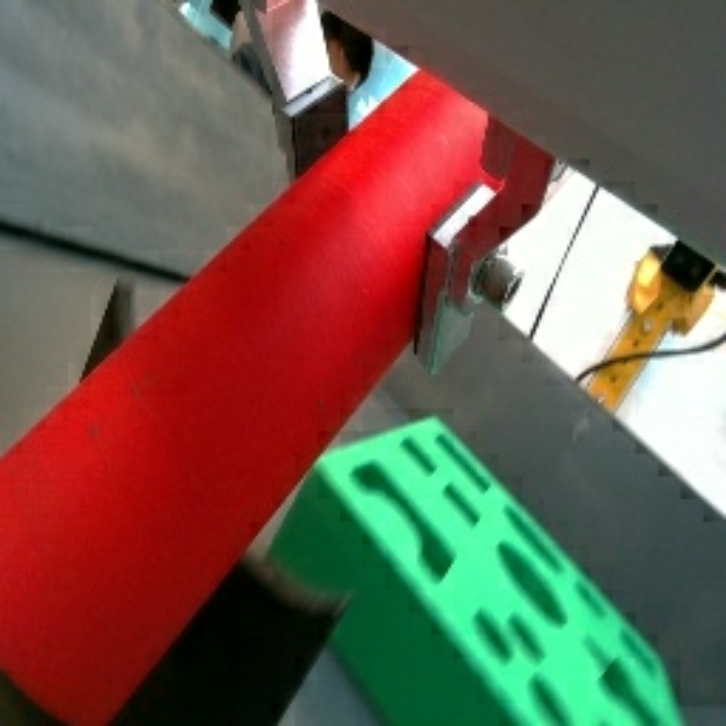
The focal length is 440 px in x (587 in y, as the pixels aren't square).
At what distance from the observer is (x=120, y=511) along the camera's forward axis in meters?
0.086

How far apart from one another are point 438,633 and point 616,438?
1.222ft

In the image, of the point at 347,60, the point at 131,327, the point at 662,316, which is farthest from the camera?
the point at 347,60

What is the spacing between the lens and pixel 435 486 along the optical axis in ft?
0.988

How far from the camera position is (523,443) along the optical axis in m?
0.505

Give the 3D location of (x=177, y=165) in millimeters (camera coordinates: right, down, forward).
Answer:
(-167, -139, 413)

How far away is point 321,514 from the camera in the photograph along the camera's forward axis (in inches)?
8.68

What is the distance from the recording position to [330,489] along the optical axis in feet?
0.718

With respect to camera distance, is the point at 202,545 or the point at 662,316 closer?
the point at 202,545

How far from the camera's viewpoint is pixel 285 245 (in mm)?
107

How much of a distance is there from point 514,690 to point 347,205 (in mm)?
174

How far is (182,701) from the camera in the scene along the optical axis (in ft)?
0.450

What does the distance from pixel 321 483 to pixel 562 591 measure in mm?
208

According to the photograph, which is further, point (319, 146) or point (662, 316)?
point (662, 316)

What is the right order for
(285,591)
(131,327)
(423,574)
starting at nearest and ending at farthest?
1. (285,591)
2. (131,327)
3. (423,574)

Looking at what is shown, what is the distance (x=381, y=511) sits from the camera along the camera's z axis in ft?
0.747

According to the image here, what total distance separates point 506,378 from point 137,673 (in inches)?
19.13

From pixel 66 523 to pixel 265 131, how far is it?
0.526 metres

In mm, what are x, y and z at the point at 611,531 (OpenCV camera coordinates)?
(270, 133, 461)

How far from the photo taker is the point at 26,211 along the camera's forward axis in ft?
0.951

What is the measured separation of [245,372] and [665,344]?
0.597 metres

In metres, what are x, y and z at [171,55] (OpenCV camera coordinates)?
(-0.177, -0.224, 0.425)

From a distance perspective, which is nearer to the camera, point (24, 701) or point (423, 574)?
point (24, 701)
